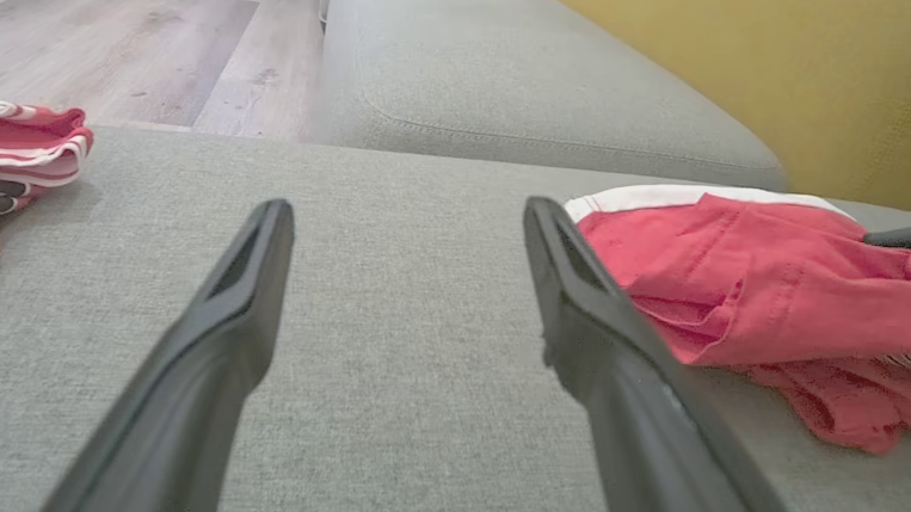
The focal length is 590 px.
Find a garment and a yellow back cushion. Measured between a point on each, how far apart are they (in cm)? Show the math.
Garment: pixel (831, 315), depth ~ 22.1 cm
Yellow back cushion: pixel (863, 8), depth ~ 69.0 cm
Offset in the image plane ~ 46.5 cm
Depth offset = 69.0 - 22.1 = 46.9 cm
Total distance = sqrt(offset in the image plane**2 + depth offset**2) = sqrt(46.5**2 + 46.9**2) = 66.0 cm
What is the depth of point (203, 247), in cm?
28.5
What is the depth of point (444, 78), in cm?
69.0
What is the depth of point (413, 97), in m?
0.650
